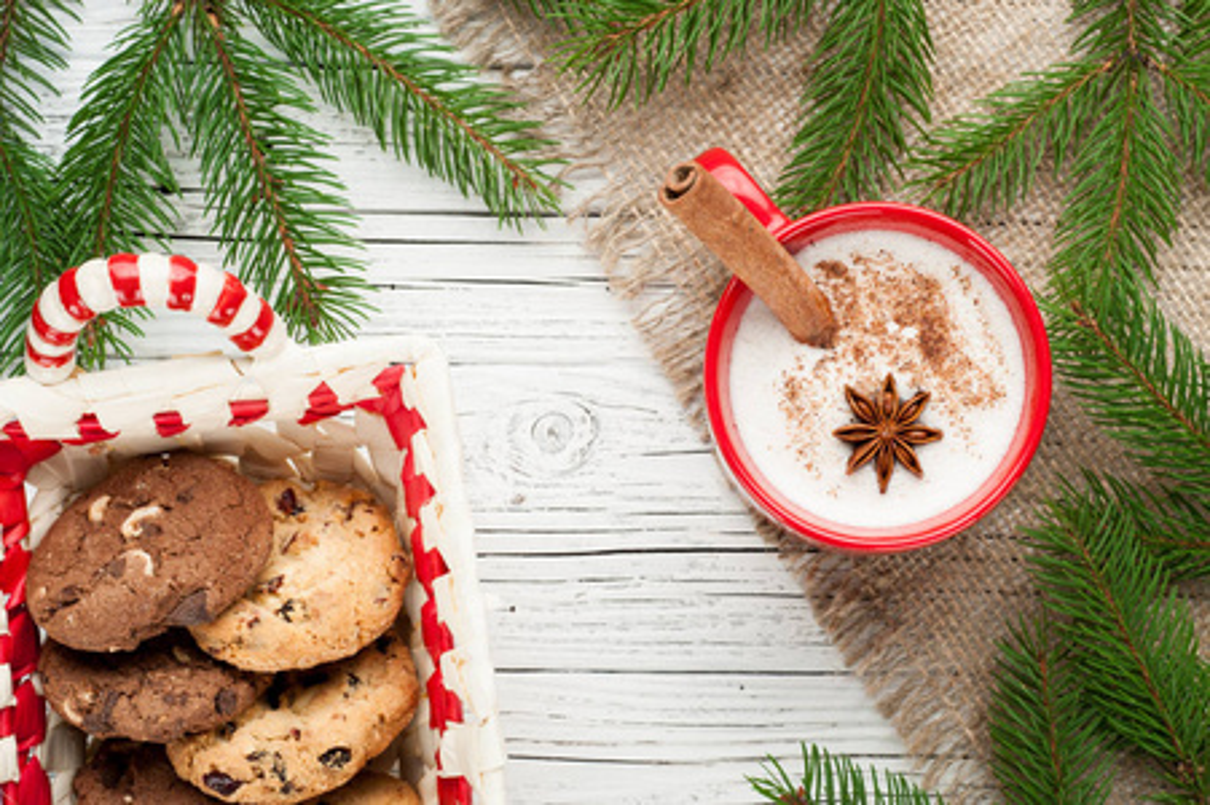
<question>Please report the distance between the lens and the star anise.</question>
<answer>Looking through the camera, the star anise is about 18.3 inches away.</answer>
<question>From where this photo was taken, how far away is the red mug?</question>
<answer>The red mug is at a depth of 18.8 inches.</answer>
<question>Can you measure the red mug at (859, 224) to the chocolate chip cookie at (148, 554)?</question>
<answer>The distance of the red mug at (859, 224) from the chocolate chip cookie at (148, 554) is about 7.9 inches.</answer>
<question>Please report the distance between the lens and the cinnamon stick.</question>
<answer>The distance from the camera to the cinnamon stick is 17.6 inches.</answer>
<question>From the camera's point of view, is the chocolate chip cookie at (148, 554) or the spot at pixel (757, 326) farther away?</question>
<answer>Looking at the spot at pixel (757, 326) and the chocolate chip cookie at (148, 554), the one further back is the spot at pixel (757, 326).</answer>
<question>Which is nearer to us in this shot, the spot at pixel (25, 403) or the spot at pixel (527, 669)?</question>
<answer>Depth-wise, of the spot at pixel (25, 403) and the spot at pixel (527, 669), the nearer is the spot at pixel (25, 403).</answer>
